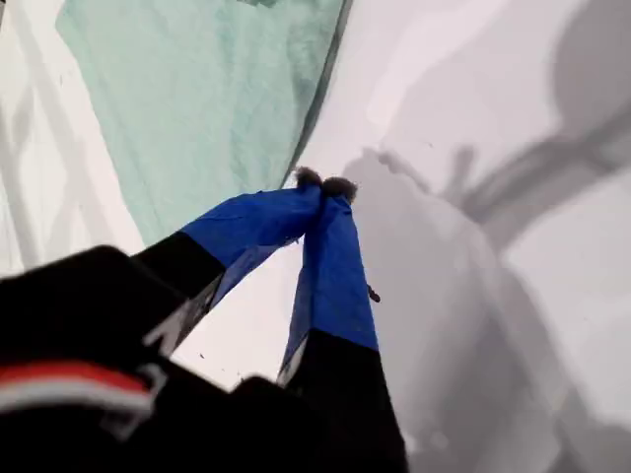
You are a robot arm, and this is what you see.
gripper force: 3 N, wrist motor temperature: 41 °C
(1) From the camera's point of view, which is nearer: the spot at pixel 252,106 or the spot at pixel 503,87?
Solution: In the comparison between the spot at pixel 252,106 and the spot at pixel 503,87, the closer to the camera is the spot at pixel 503,87.
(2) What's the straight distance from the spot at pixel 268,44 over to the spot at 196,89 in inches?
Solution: The real-world distance between the spot at pixel 268,44 and the spot at 196,89 is approximately 2.7 inches.
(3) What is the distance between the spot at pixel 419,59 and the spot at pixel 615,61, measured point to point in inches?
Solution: The straight-line distance between the spot at pixel 419,59 and the spot at pixel 615,61 is 3.1 inches.
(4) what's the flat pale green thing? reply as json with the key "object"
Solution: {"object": "cloth"}
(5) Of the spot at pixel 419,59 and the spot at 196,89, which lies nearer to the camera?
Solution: When the spot at pixel 419,59 and the spot at 196,89 are compared by distance to the camera, the closer is the spot at pixel 419,59.
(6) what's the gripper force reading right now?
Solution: 3 N
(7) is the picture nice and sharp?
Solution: no, it's a bit blurry
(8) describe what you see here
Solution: a black gripper with blue-wrapped fingers is held closed over a white surface, with a pale green cloth lying beside it and shadows on the right.
